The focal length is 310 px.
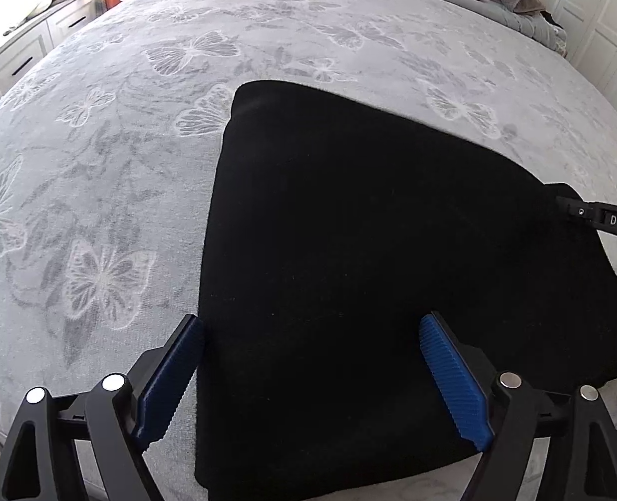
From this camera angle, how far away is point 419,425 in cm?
12.9

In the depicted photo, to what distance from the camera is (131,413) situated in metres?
0.061

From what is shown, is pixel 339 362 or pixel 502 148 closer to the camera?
pixel 339 362

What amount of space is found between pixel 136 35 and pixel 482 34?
81.0 centimetres

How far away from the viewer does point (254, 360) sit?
0.124 m

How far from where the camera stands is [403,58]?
355 millimetres

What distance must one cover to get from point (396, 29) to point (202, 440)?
1.987 ft

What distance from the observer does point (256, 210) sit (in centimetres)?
14.6

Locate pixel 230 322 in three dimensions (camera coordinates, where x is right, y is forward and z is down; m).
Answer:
(-0.033, 0.128, 0.031)

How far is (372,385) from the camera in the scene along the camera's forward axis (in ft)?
0.426

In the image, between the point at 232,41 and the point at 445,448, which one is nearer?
the point at 445,448

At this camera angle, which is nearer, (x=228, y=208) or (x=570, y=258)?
(x=228, y=208)

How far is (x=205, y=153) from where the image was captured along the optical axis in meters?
0.214

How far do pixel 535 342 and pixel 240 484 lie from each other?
0.189 m

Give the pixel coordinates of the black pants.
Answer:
[361,275]

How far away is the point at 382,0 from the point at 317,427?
838 mm

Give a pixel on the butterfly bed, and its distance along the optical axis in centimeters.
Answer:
(87, 179), 19.0 centimeters

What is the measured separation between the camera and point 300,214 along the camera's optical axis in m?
0.145

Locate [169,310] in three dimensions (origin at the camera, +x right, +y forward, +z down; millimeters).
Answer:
(-75, 154, 33)
